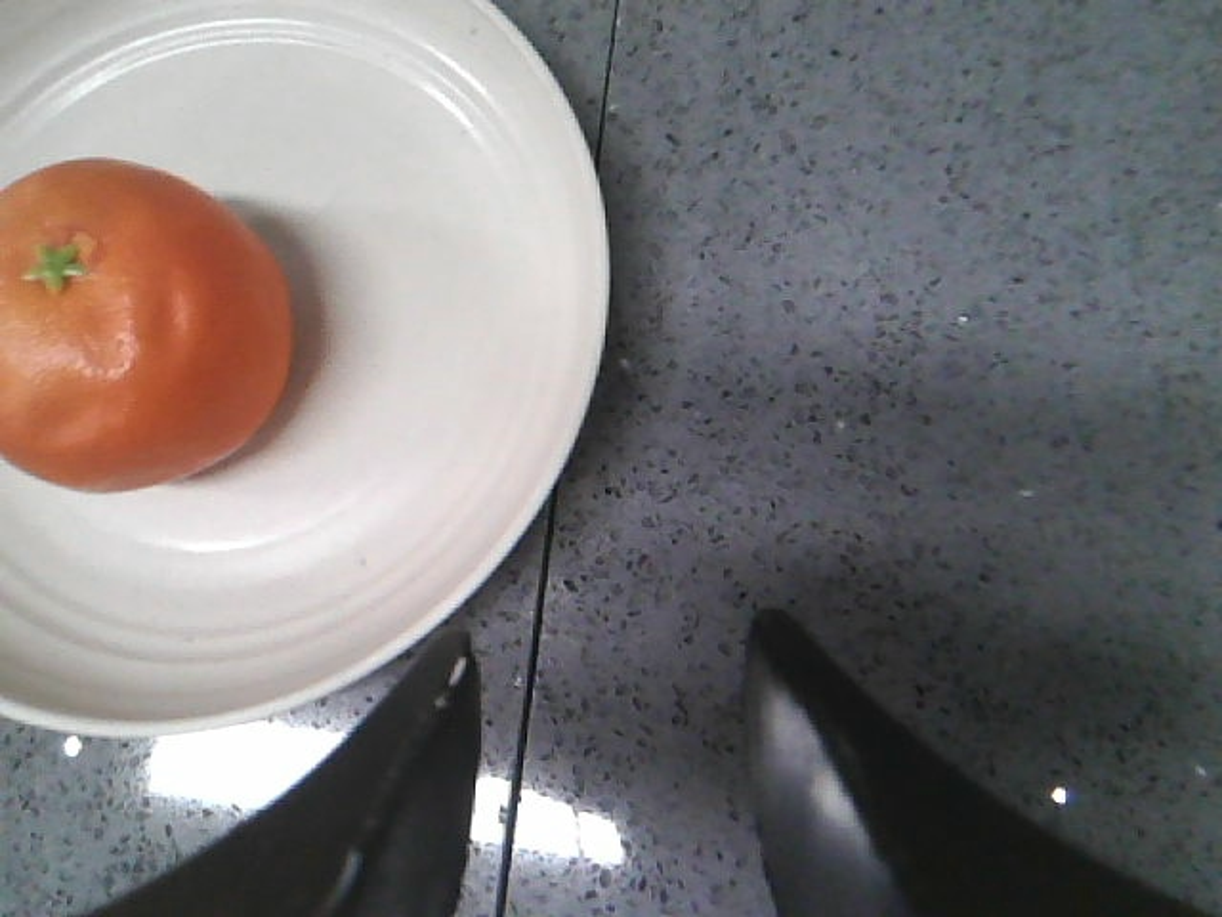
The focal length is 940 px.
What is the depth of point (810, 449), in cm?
23.1
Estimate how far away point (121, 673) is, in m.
0.216
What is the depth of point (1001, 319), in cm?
23.5
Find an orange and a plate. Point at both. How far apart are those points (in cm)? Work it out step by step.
Orange: at (146, 319), depth: about 18.8 cm
Plate: at (396, 142), depth: about 25.2 cm
Offset in the image plane: about 6.6 cm
Depth offset = 25.2 - 18.8 = 6.4 cm
Straight-line distance = sqrt(offset in the image plane^2 + depth offset^2) = sqrt(6.6^2 + 6.4^2) = 9.2 cm
